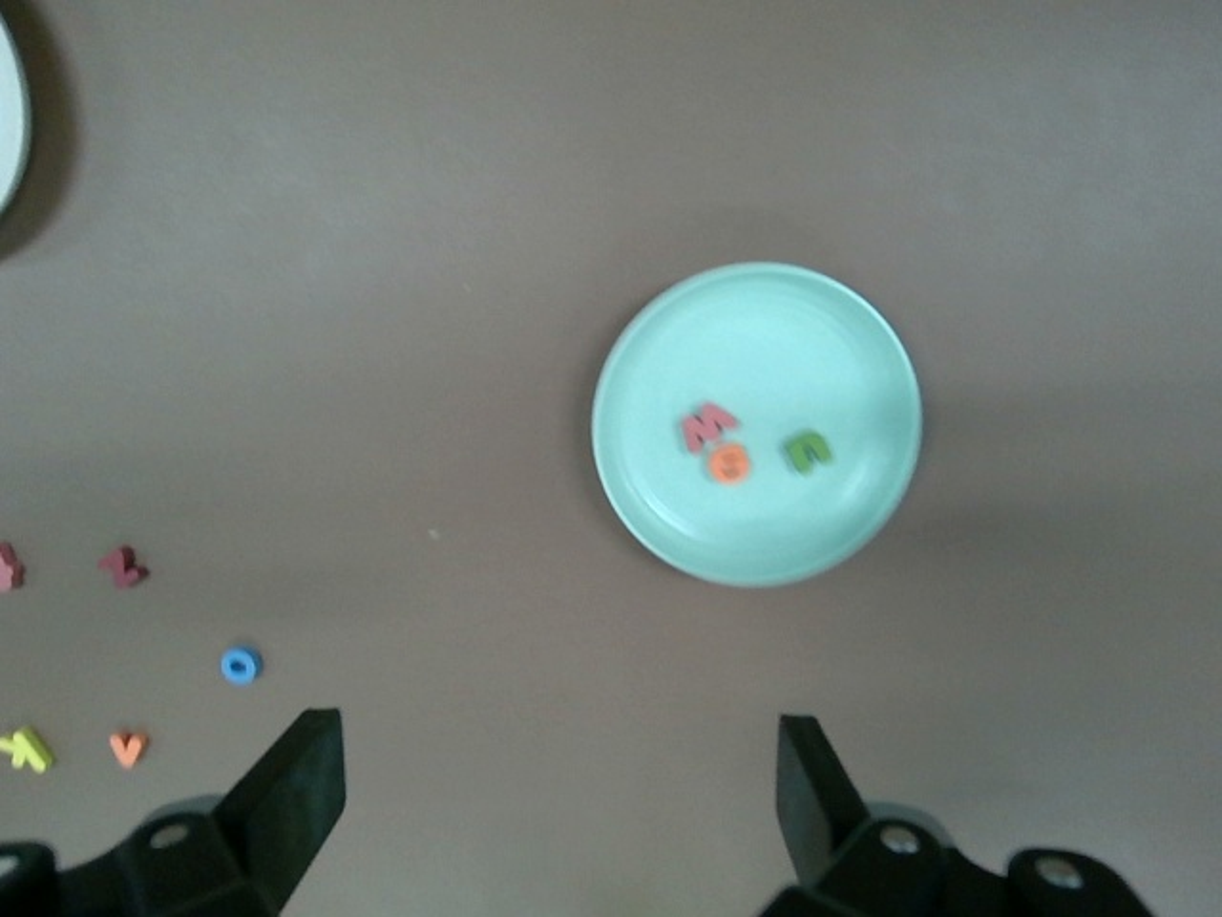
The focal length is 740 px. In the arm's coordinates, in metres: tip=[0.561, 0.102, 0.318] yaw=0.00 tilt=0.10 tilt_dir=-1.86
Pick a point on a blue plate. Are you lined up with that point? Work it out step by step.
Blue plate: pixel (757, 400)
Spot straight below the gripper: (607, 455)
Error right in the image ≈ 0.094 m
Error up in the image ≈ 0.030 m
Image right, in the arm's axes = (cos(yaw), sin(yaw)) = (cos(0.00), sin(0.00)) = (1.000, 0.000)
Image up, in the arm's axes = (-sin(yaw), cos(yaw)) = (0.000, 1.000)
Move = error right · image right + error up · image up = 0.094 · (1.000, 0.000) + 0.030 · (0.000, 1.000) = (0.094, 0.030) m
New position = tip + move = (0.561, 0.102) + (0.094, 0.030) = (0.655, 0.132) m
Distance to move = √(0.094² + 0.030²) = 0.099 m
Lined up (within 0.02 m)? 0.099 ≥ 0.02, so no
